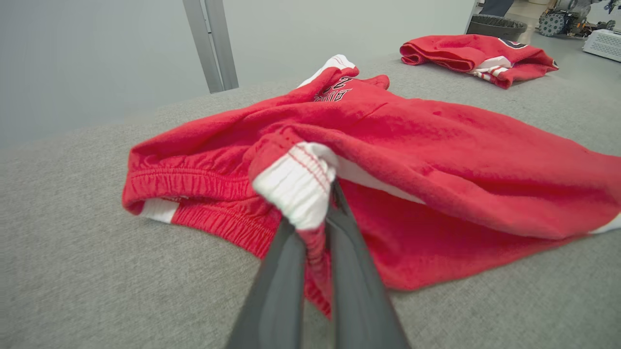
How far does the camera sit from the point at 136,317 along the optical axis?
4.41 inches

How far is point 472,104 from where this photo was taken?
10.77 inches

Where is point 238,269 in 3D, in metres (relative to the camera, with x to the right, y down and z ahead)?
(-0.039, 0.057, 0.130)

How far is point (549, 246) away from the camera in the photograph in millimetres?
145

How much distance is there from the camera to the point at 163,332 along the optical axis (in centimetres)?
10.8

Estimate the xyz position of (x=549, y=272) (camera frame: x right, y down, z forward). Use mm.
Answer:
(144, 64, 134)

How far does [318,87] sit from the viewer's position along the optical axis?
24.0 centimetres

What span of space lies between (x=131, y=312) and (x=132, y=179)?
72mm

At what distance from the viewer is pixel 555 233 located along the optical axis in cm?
14.0

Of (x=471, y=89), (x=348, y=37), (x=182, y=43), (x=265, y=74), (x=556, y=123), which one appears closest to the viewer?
(x=556, y=123)

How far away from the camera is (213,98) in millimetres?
300

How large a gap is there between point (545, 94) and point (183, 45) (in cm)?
65.5

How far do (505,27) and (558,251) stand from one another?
3.989ft

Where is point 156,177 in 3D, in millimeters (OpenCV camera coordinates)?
(-93, 7, 144)

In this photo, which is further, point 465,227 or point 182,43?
point 182,43

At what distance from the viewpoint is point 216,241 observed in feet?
0.466

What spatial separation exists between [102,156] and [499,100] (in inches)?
16.95

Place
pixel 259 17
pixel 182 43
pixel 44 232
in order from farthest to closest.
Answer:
pixel 259 17, pixel 182 43, pixel 44 232

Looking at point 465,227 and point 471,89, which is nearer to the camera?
point 465,227

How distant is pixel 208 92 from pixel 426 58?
496mm

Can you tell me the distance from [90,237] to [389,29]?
900mm

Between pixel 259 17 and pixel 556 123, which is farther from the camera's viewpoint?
pixel 259 17

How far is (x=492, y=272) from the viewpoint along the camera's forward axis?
0.133m
